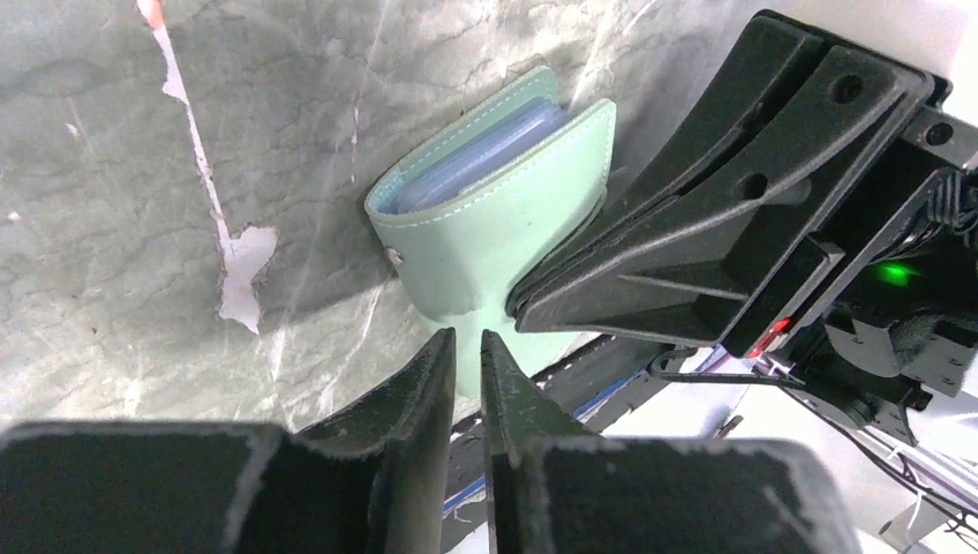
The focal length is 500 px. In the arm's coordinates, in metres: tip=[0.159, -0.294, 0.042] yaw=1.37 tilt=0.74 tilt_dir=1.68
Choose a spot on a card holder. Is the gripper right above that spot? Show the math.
Card holder: pixel (466, 245)
Going straight down, the gripper lands at: (432, 307)
Error right in the picture ~ 0.006 m
Error up in the picture ~ 0.027 m
Picture right, in the arm's axes = (cos(yaw), sin(yaw)) = (cos(1.37), sin(1.37)) = (0.199, 0.980)
Picture up, in the arm's axes = (-sin(yaw), cos(yaw)) = (-0.980, 0.199)
Move = error right * picture right + error up * picture up = 0.006 * (0.199, 0.980) + 0.027 * (-0.980, 0.199) = (-0.025, 0.011) m
Goal = tip + move = (0.159, -0.294) + (-0.025, 0.011) = (0.134, -0.283) m
Length of the move = sqrt((-0.025)**2 + 0.011**2) = 0.027 m
Lined up (within 0.02 m)? 0.027 >= 0.02, so no
